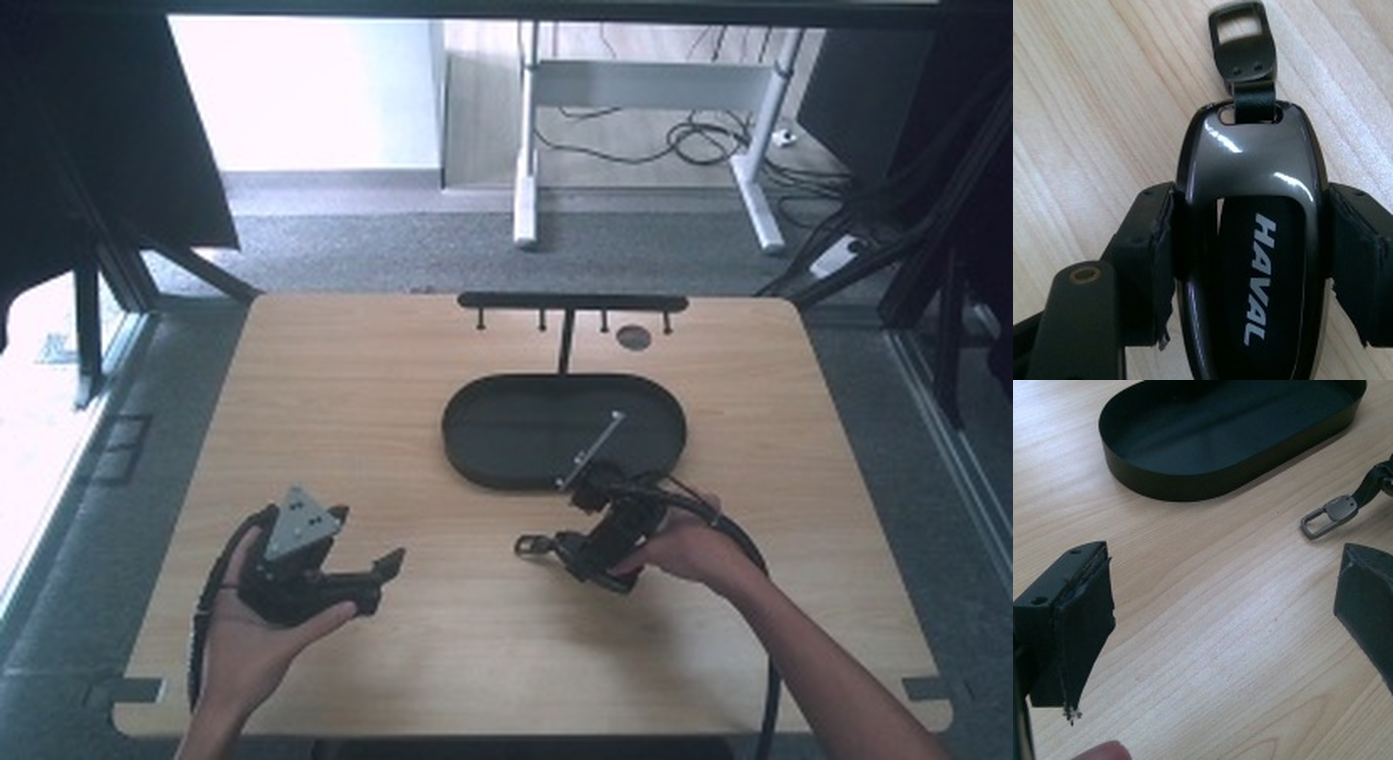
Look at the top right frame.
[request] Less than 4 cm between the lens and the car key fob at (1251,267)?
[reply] nope
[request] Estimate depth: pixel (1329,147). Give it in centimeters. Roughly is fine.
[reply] approx. 13 cm
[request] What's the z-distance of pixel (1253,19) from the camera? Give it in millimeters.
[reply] approx. 138 mm
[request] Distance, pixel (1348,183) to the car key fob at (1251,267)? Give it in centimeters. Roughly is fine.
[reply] approx. 7 cm
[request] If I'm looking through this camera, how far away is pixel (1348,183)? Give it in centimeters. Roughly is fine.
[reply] approx. 13 cm
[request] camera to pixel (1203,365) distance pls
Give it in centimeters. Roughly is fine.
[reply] approx. 9 cm
